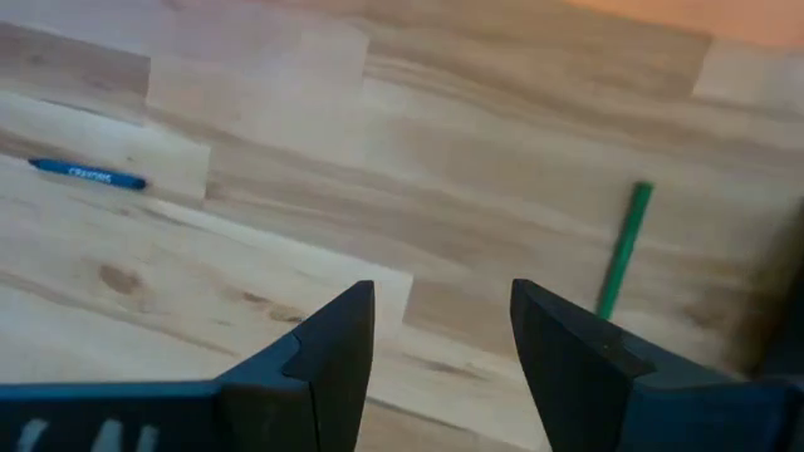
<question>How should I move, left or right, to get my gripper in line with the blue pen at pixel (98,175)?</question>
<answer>Left.</answer>
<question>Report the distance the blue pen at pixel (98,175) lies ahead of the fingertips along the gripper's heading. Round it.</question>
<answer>17 centimetres.</answer>
